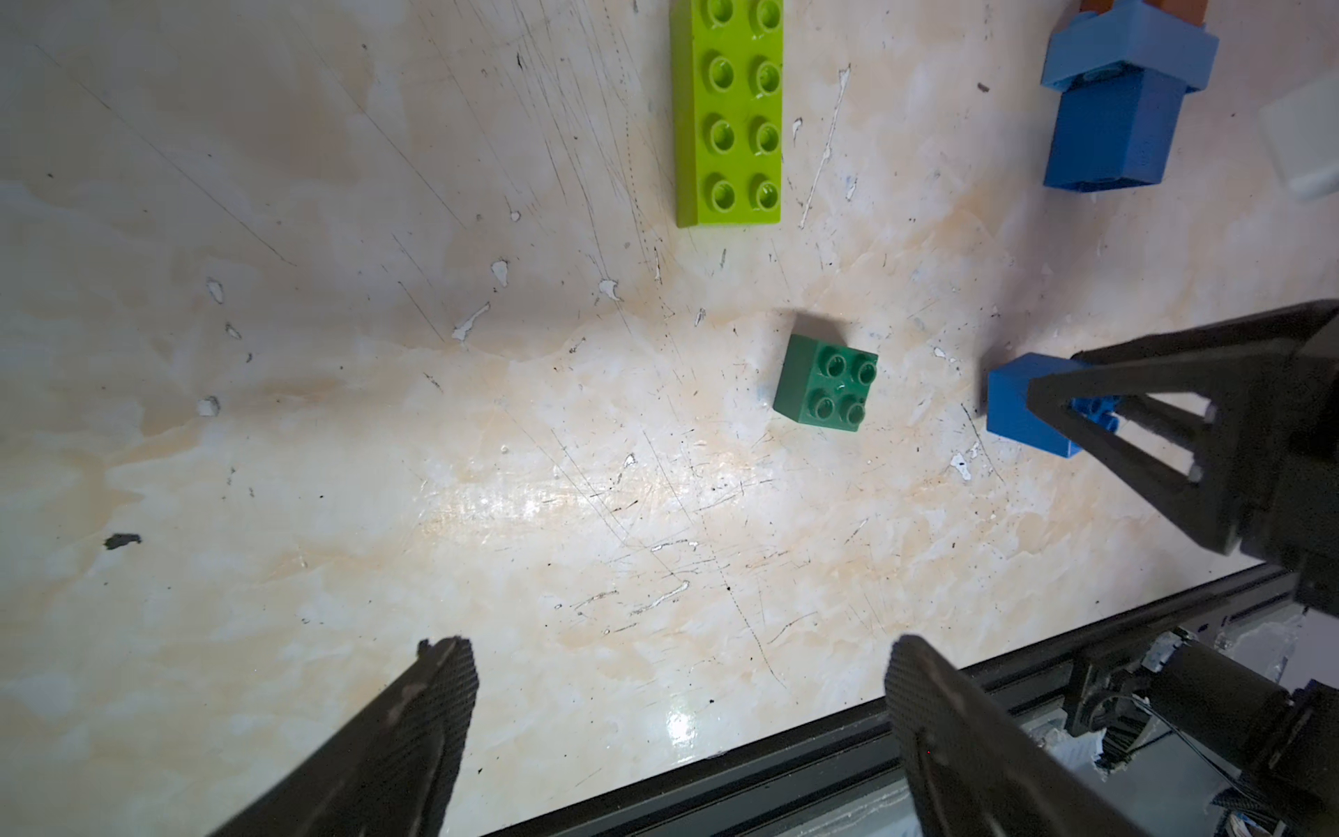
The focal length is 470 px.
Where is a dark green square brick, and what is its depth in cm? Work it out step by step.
Location: (826, 384)
Edge pixels: (781, 374), (868, 396)
Span in pixels = √((868 − 781)² + (396 − 374)²) = 90 px
Physical span ≈ 3.6 cm
Depth = focal length × physical span ÷ span in pixels = 470 × 3.6 ÷ 90 = 18.8 cm
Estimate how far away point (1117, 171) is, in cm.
20.3
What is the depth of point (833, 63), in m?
0.176
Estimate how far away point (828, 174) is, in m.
0.186
